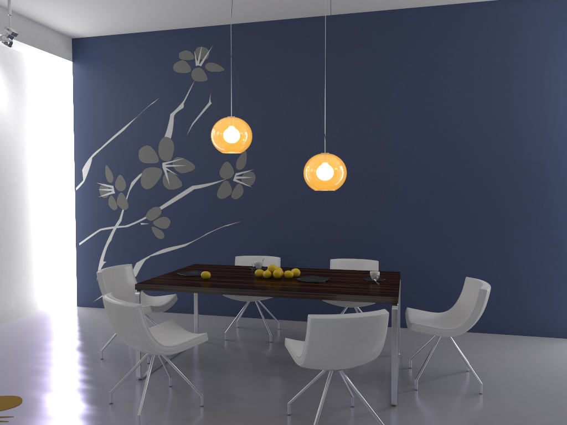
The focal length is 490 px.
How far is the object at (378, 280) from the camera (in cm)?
406.1
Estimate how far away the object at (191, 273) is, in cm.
436.0
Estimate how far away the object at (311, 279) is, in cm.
406.0
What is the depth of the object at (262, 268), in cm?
465.9
